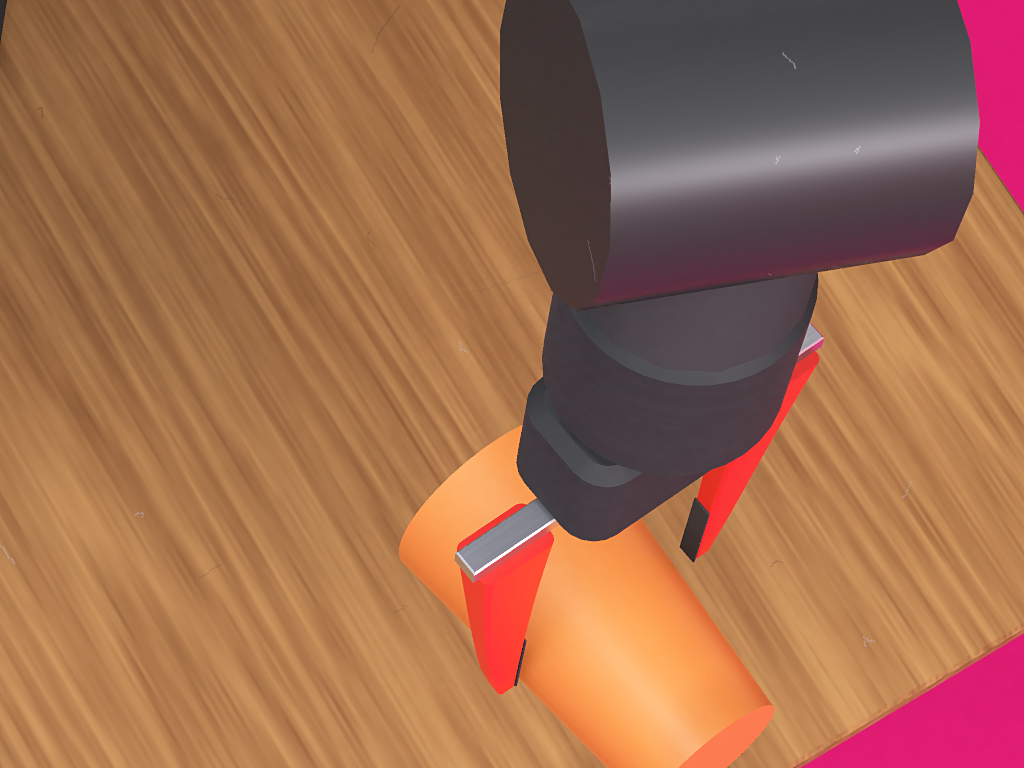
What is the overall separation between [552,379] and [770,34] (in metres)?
0.155

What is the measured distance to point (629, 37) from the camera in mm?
655

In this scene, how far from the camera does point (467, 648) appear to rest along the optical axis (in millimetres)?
1087

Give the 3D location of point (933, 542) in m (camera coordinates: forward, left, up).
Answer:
(1.137, -0.157, -0.059)

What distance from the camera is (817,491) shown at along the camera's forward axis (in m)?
1.135

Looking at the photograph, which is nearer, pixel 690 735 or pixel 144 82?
pixel 690 735

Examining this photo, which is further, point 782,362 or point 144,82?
point 144,82

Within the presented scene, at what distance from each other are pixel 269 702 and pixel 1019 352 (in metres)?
0.323

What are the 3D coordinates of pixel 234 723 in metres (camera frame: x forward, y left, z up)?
(1.061, 0.096, -0.118)

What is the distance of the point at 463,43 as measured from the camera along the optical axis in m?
1.172

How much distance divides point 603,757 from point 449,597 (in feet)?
0.228

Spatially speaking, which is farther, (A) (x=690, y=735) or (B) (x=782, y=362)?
(A) (x=690, y=735)

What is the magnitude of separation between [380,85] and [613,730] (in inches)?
13.04

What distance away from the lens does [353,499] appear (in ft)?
3.603

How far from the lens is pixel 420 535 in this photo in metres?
0.947

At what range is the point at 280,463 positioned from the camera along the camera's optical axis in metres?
1.098

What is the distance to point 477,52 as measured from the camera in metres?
1.172

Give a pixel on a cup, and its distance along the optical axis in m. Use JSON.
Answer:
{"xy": [602, 630], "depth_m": 0.923}
